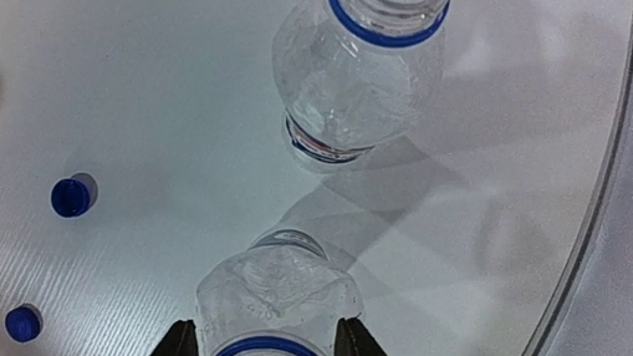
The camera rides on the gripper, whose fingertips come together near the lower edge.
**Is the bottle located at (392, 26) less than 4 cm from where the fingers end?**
No.

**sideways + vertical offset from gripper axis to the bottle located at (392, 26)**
Right: 2.9 cm, up: 6.8 cm.

